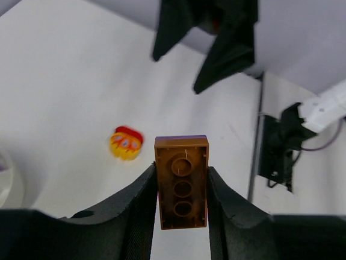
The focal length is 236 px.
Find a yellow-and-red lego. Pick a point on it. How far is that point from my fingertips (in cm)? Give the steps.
Where the fingertips would meet: pixel (182, 170), depth ~ 14.9 cm
Yellow-and-red lego: pixel (126, 144), depth ~ 48.4 cm
Ahead = object depth - fingertip depth = 48.4 - 14.9 = 33.5 cm
Right of the fingertips ~ -12.8 cm
Down from the fingertips ~ -1.4 cm
Distance = sqrt(ahead**2 + right**2 + down**2) = sqrt(33.5**2 + (-12.8)**2 + (-1.4)**2) = 35.9 cm
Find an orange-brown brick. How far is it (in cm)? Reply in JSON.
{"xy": [182, 201], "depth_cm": 15.2}
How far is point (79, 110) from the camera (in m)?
0.52
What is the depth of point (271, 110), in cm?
71.4
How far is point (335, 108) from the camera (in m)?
0.46
